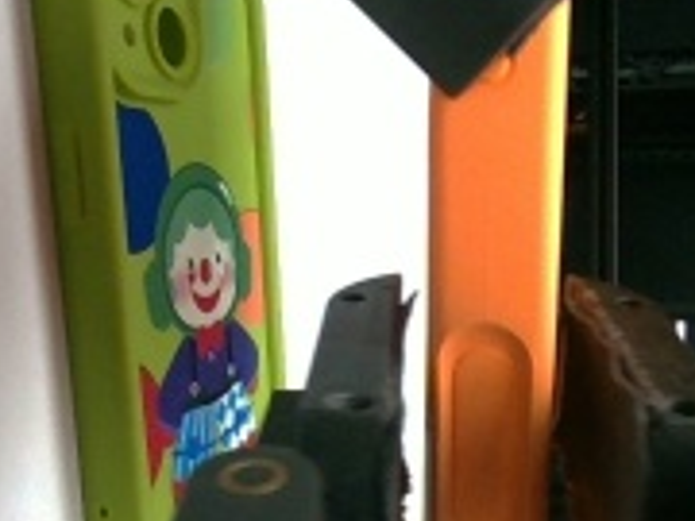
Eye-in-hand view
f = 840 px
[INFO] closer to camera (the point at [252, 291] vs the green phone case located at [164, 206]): The green phone case located at [164, 206].
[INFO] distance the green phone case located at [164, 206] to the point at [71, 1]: 4.4 cm.
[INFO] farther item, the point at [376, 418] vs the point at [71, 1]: The point at [71, 1].
